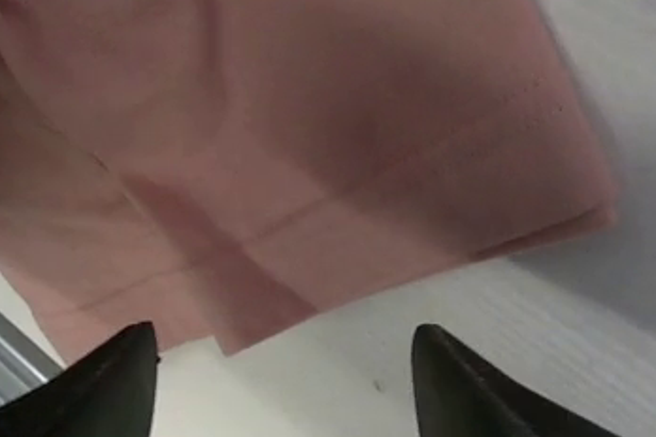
Prompt: How far does the hand need to go straight ahead to be even with the red cloth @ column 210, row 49?
Response: 72 mm

Prompt: Is the red cloth on the left or right of the gripper as seen in the photo?
Response: left

